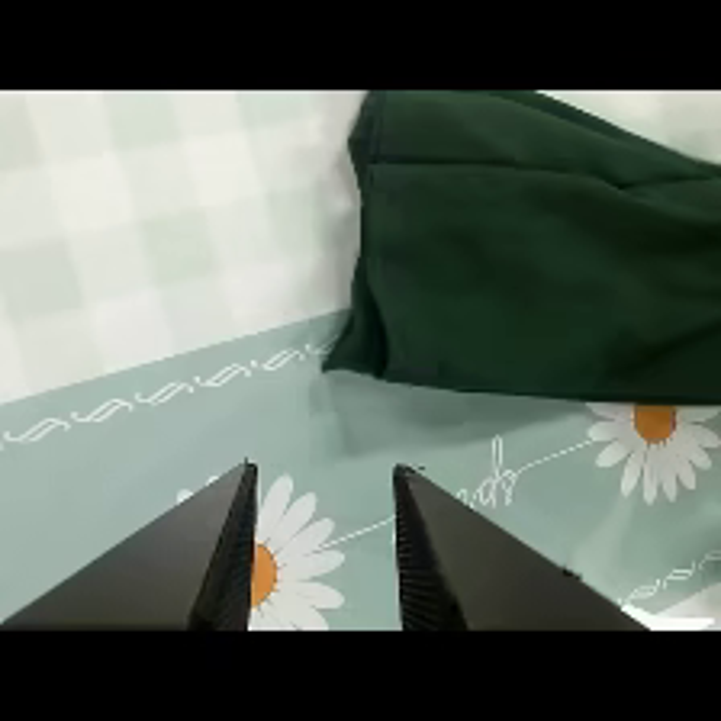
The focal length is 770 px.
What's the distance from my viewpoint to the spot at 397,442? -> 0.479 m
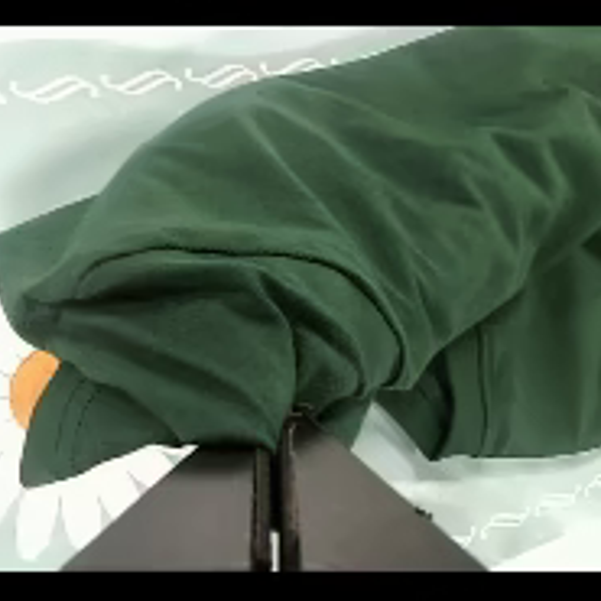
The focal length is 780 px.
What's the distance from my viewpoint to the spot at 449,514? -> 0.370 m
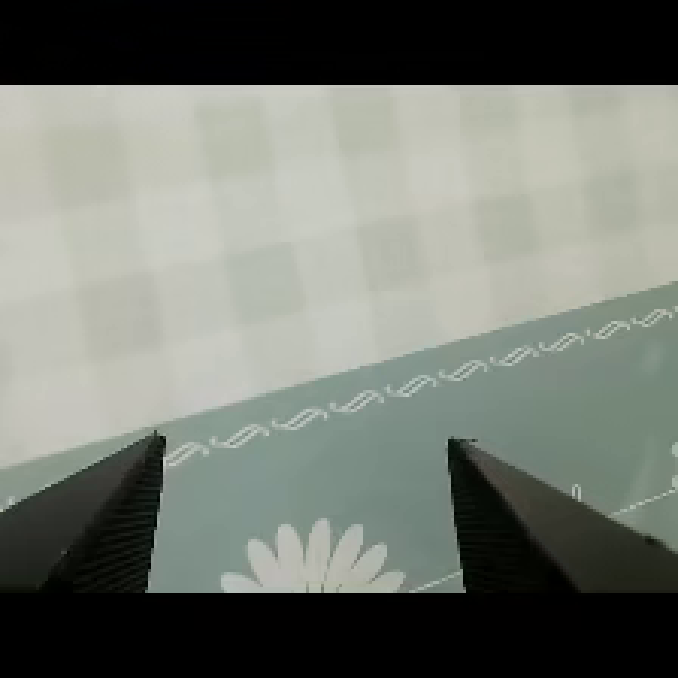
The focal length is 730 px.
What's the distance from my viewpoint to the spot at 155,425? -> 0.379 m
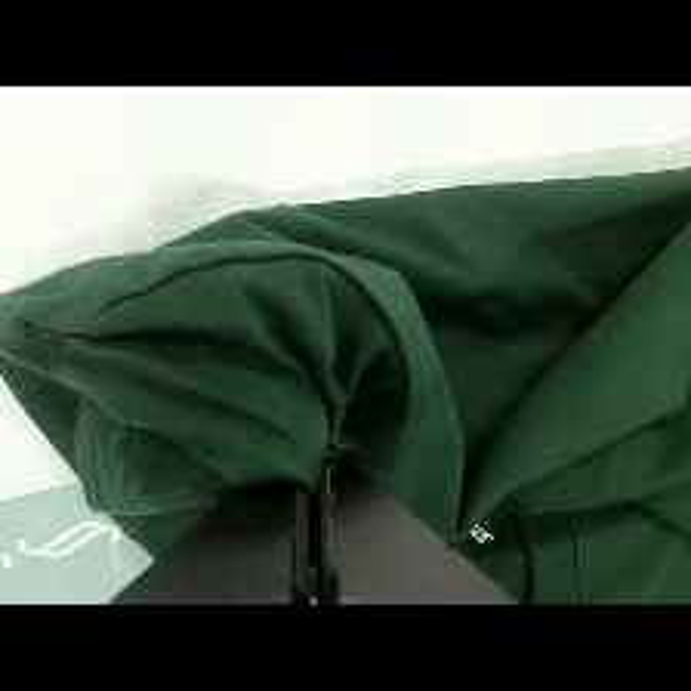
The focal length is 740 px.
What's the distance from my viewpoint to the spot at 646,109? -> 0.290 m
